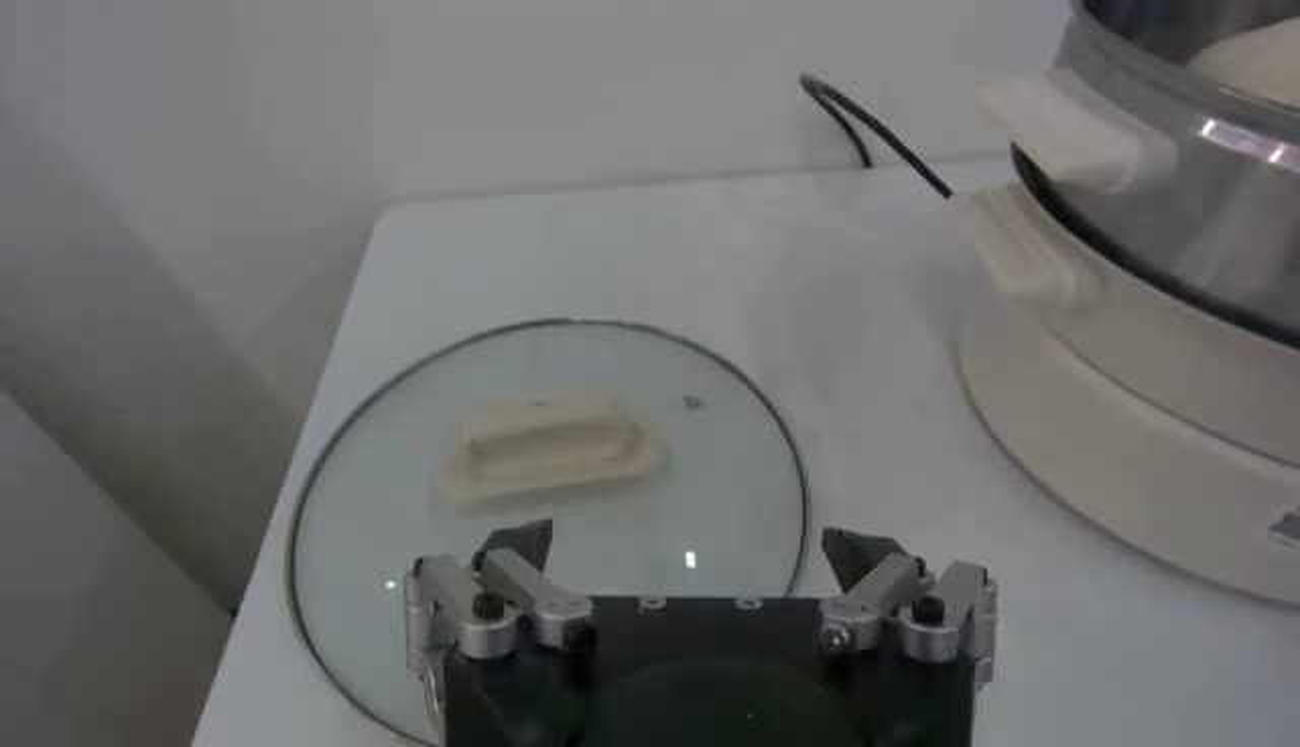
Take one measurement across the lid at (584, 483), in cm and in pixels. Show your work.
Real size ≈ 27.7 cm
Opposite edges: (294, 606), (769, 406)
Size in the image = √((769 − 294)² + (606 − 406)²) = 515 px
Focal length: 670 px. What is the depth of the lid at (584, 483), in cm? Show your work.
Depth = focal length × real size ÷ size in the image = 670 × 27.7 ÷ 515 = 36.0 cm
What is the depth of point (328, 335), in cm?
68.1
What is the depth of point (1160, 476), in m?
0.31
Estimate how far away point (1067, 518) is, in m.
0.36
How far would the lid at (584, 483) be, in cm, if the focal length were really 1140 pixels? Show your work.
Depth = focal length × real size ÷ size in the image = 1140 × 27.7 ÷ 515 = 61.3 cm
